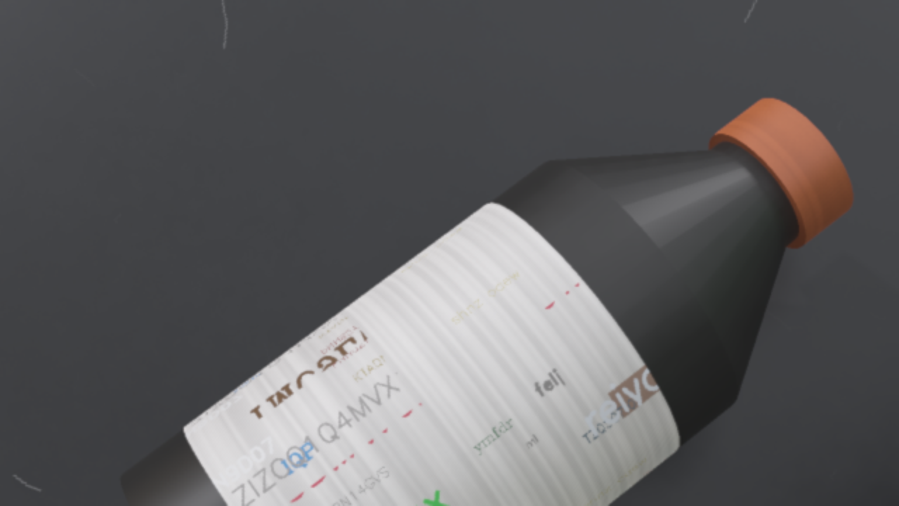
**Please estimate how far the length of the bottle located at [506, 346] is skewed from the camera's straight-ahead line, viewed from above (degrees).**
53

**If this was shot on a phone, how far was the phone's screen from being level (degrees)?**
15

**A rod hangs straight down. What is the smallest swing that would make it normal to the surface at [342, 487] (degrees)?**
1

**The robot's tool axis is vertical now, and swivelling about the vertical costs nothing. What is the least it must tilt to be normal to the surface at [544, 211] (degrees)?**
37

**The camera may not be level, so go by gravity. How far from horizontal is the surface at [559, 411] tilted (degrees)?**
26

